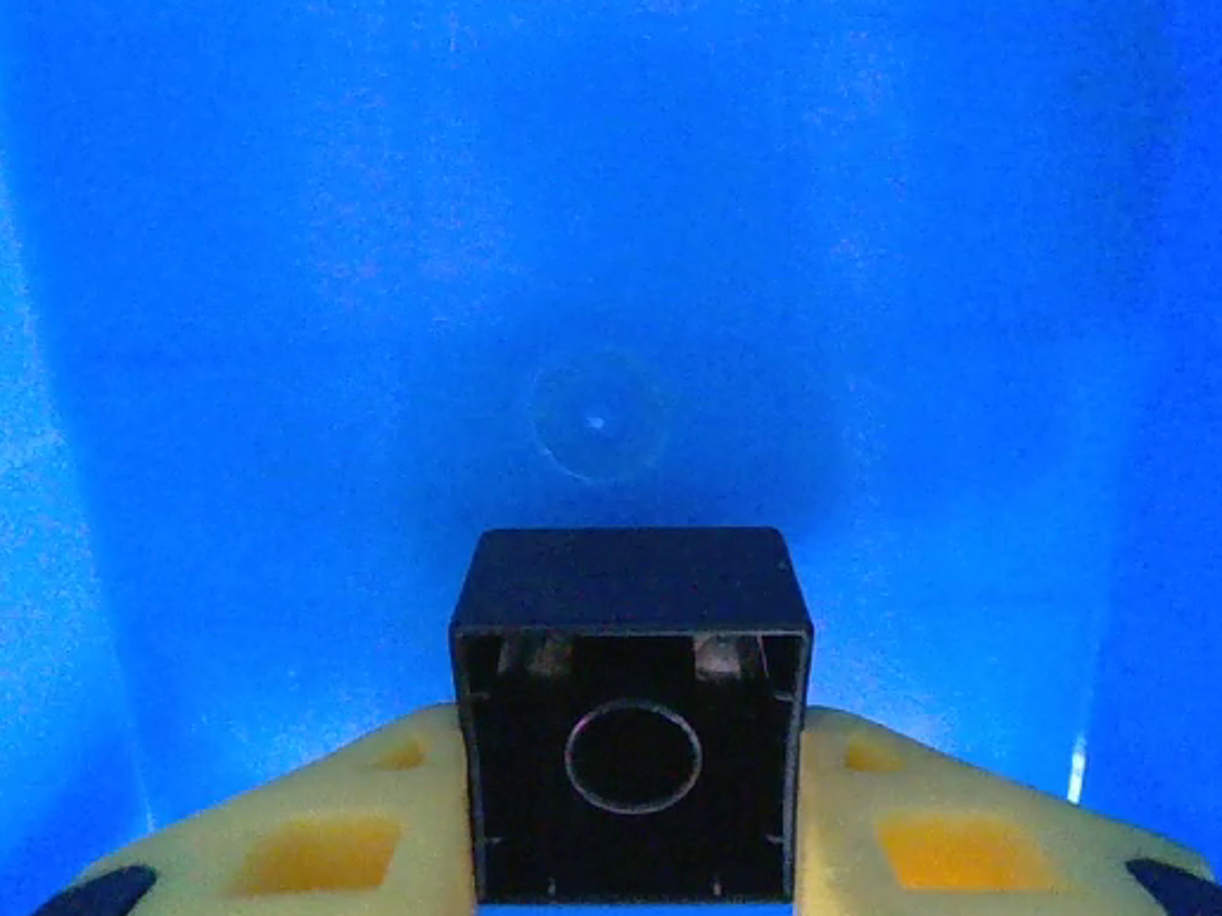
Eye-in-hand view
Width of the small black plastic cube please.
Something like 0.030 metres.

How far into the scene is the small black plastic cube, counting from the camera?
Estimated at 0.085 metres.

